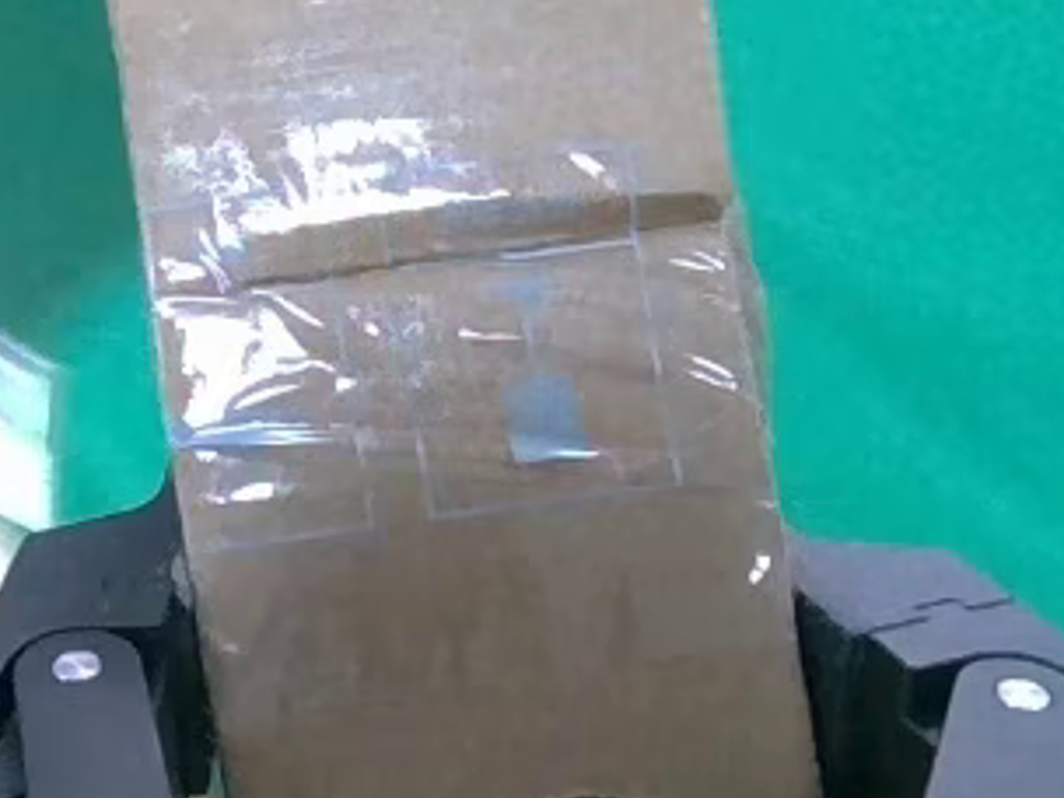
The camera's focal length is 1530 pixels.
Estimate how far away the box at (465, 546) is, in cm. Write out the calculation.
Actual size: about 4.8 cm
Edge pixels: (198, 583), (774, 505)
Size in the image = sqrt((774 - 198)^2 + (583 - 505)^2) = 581 px
Distance from the camera = focal length * actual size / size in the image = 1530 * 4.8 / 581 = 12.6 cm
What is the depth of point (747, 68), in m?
0.575
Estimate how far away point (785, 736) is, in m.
0.126
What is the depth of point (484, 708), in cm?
12.6
